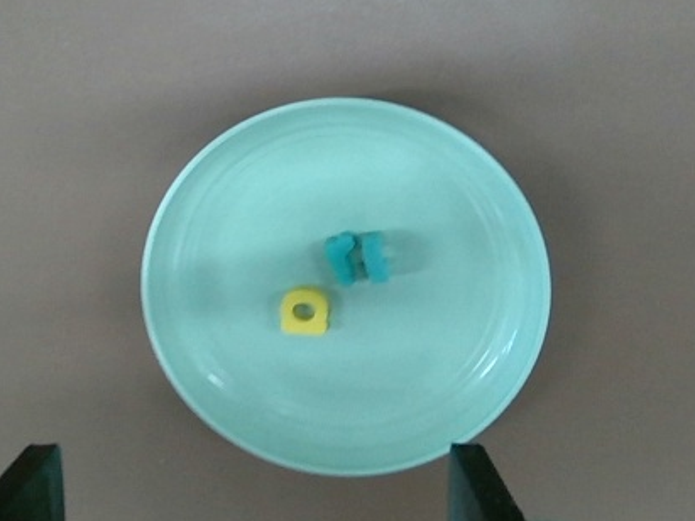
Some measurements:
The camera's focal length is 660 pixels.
the green plate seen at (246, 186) sideways distance from gripper (cm; use signs: + is left): 1.7
the green plate up/down from approach axis (gripper frame) (cm; count up as positive): 5.9
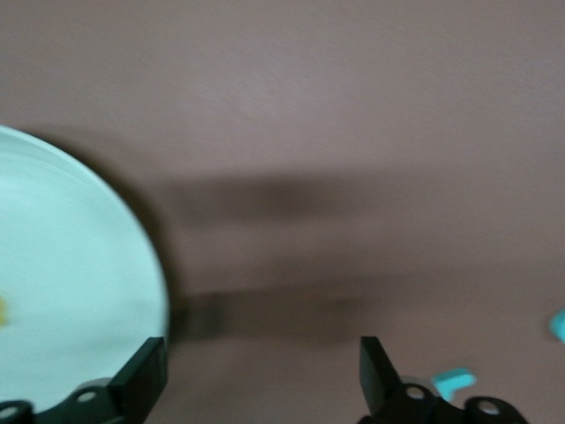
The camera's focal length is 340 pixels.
the green plate seen at (71, 291) sideways distance from gripper (cm; positive means left): 12.3
the green plate seen at (71, 291) up/down from approach axis (gripper frame) (cm; positive means up): 1.1
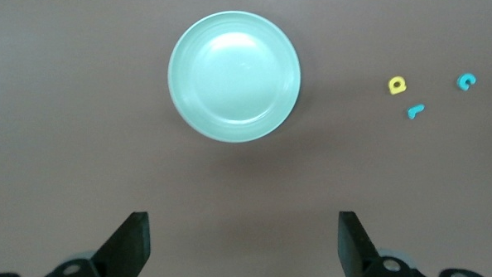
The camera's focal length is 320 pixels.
the green plate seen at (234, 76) sideways distance from gripper (cm; use signs: + is left): 3.8
the green plate up/down from approach axis (gripper frame) (cm; positive means up): 6.4
